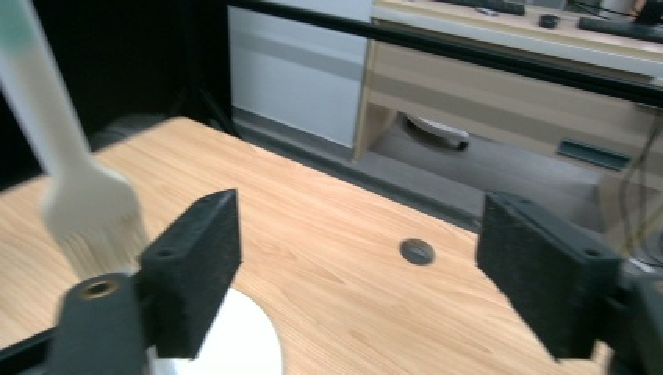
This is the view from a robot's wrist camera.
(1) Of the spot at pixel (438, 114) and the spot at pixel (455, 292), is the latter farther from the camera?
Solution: no
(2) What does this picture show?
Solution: It shows an open black gripper above a wooden tabletop, with a white brush to the left and an office-like area in the background.
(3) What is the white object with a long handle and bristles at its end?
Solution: It is a brush.
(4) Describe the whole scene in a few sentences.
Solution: A black two-fingered gripper reaches in over a light wood-grain tabletop, with its jaws open. On the left are a white brush with pale bristles and a round white object on the table. Behind a black horizontal bar, another desk and a grey floor can be seen.
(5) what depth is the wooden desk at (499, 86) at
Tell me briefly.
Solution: Close to 127 cm.
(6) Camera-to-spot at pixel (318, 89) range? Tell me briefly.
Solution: About 164 cm.
